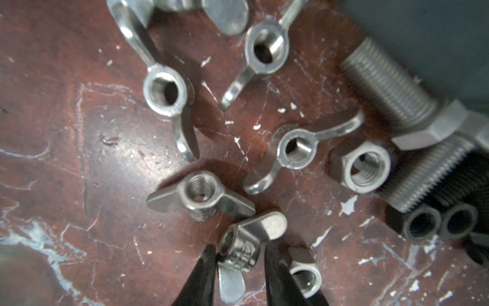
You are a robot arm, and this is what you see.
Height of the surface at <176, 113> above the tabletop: 16mm.
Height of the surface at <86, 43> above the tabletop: 0mm.
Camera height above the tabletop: 89mm.
